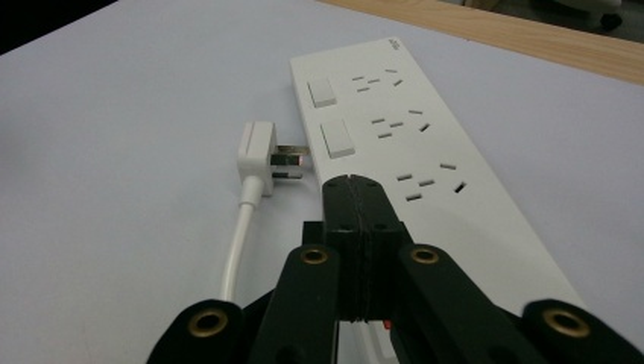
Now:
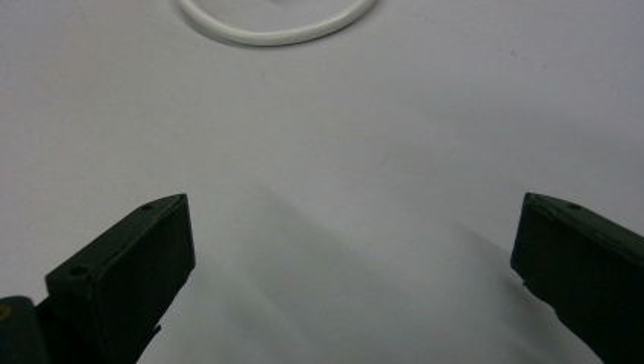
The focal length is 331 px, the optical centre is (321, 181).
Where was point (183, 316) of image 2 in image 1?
out of view
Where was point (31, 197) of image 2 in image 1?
out of view
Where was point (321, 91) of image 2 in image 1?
out of view
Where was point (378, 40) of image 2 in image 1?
out of view
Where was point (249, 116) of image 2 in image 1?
out of view
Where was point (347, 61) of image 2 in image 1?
out of view
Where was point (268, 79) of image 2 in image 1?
out of view
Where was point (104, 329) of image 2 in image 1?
on the gripper
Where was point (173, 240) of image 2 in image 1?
on the gripper
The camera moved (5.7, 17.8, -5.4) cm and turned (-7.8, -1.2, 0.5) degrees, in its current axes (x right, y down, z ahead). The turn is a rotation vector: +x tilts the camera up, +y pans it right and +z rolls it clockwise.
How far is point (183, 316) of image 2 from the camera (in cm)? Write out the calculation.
Same point in image 1: out of view, so can't triangulate
Depth by eye: about 11.1 cm
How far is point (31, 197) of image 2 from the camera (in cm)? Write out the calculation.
Same point in image 1: out of view, so can't triangulate
Depth by eye: about 14.5 cm
